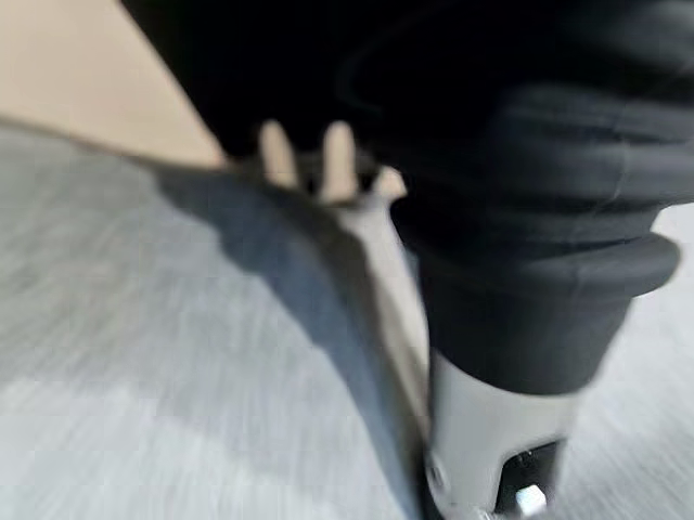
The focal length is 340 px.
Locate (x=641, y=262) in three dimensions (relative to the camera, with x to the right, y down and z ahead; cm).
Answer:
(5.5, -0.3, 6.6)

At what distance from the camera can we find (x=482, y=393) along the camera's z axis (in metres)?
0.086

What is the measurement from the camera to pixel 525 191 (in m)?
0.061

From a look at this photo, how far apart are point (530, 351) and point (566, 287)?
0.061 ft

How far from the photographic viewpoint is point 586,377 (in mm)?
85

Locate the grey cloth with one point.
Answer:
[163,358]

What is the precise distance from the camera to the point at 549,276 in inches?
2.58

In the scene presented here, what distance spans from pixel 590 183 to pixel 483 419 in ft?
0.205

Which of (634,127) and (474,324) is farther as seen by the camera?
(474,324)

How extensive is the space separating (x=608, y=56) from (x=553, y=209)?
0.085 ft

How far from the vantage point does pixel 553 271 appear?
0.065 m

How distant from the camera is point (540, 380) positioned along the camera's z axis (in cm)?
8.1

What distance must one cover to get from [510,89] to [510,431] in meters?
0.080

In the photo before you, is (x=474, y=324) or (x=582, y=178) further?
(x=474, y=324)

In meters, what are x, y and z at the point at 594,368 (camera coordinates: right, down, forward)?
(0.060, 0.023, 0.086)

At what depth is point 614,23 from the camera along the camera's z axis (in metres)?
0.054

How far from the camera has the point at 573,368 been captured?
80 mm
